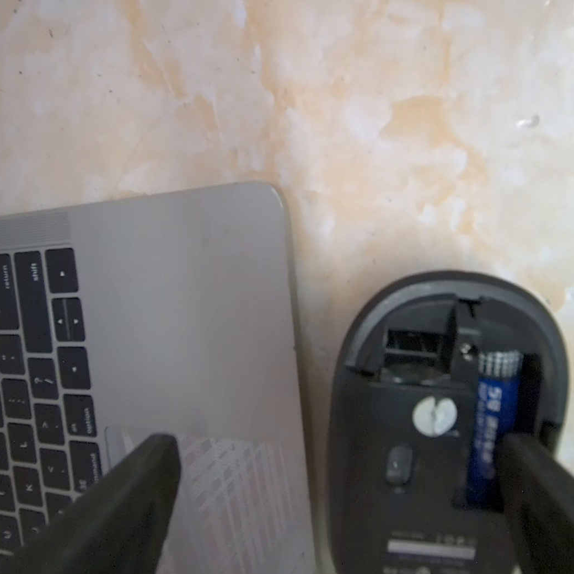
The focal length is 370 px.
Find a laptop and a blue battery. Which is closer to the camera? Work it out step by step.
Laptop: pixel (6, 344), depth: about 16.3 cm
Blue battery: pixel (499, 365), depth: about 8.8 cm
Compare the depths: 8.8 < 16.3
Closer: blue battery
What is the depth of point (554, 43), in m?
0.104
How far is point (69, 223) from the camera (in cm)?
14.7
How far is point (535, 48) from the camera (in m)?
0.105
